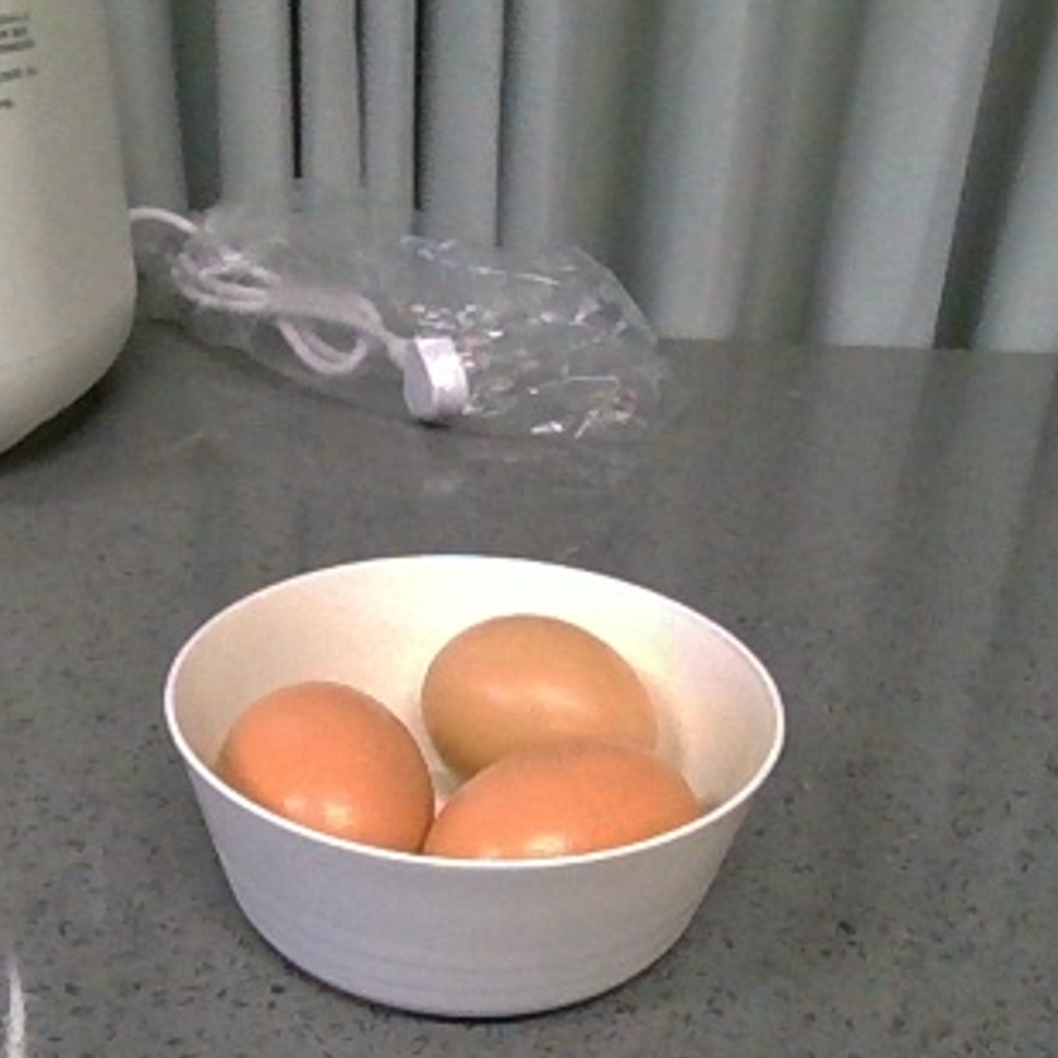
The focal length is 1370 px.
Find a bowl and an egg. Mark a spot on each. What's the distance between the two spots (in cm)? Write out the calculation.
Bowl: pixel (419, 933), depth: about 23.2 cm
Egg: pixel (313, 751), depth: about 25.7 cm
Difference across the image: about 3.6 cm
Depth difference = 25.7 - 23.2 = 2.5 cm
Total distance = sqrt(difference across the image^2 + depth difference^2) = sqrt(3.6^2 + 2.5^2) = 4.4 cm
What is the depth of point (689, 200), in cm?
65.0
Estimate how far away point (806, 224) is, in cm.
66.8
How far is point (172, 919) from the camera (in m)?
0.278
